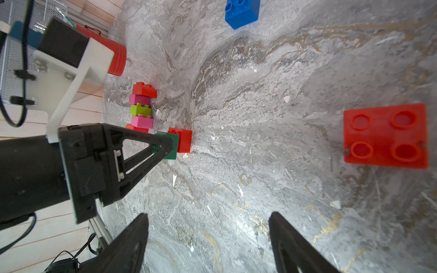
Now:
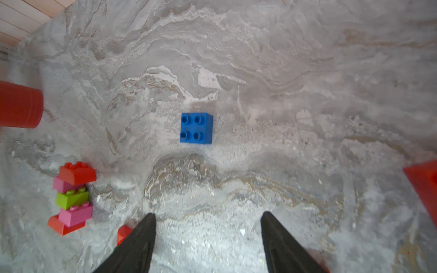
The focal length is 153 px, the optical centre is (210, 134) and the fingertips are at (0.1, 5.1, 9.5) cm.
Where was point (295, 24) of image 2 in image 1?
out of view
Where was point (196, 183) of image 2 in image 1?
[239, 67]
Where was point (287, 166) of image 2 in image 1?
[355, 0]
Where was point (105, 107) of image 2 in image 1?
[165, 35]
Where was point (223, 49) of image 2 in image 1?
out of view
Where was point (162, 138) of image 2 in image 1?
[209, 37]
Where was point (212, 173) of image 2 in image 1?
[257, 49]
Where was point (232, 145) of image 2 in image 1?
[282, 9]
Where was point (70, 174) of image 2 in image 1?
[139, 87]
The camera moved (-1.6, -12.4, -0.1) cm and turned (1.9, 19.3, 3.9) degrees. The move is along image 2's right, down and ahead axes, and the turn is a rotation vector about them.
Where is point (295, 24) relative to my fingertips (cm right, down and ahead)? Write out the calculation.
Same point in image 1: out of view, so can't triangulate
Estimated depth: about 15.0 cm
Right of the camera: about 8.5 cm
Down from the camera: about -10.1 cm
Offset = (right, down, depth) - fingertips = (8.5, -10.1, 15.0) - (0.1, 5.1, 9.5) = (8.4, -15.2, 5.5) cm
Would closing now pinch that exact spot? no
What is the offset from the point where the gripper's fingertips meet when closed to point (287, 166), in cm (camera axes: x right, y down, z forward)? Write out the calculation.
Same point in image 1: (355, 0)
Lens distortion: small
With the camera's turn undone = (355, 0) rotated by (-1.9, -19.3, -3.9) degrees = (270, 28)
Disparity in y = 28 - 166 = -138 px
Pixels from centre = 28 - 134 = -106 px
Depth = (focal length * move down - pixels from centre * move ahead) / disparity = (153 * (-12.4) - (-106) * (-0.1)) / (-138) = (-1897.2 - 10.6) / (-138) = -1907.8 / (-138) = 13.8 cm
Right of the camera: about 7.1 cm
Down from the camera: about 2.7 cm
Offset = (right, down, depth) - fingertips = (7.1, 2.7, 13.8) - (0.1, 5.1, 9.5) = (7.0, -2.4, 4.3) cm
Would closing now pinch that exact spot? no
